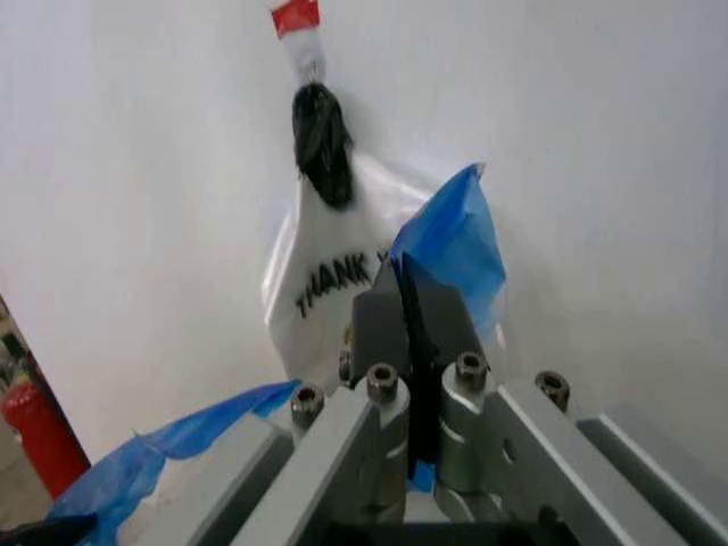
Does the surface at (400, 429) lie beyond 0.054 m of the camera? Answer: Yes
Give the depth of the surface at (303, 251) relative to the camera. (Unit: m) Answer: 0.477 m
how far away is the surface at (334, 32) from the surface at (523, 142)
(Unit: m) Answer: 0.235 m
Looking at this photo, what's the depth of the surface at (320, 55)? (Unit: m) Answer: 0.442 m
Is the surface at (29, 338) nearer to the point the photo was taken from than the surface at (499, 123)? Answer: No
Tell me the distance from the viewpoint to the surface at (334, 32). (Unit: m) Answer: 0.430 m
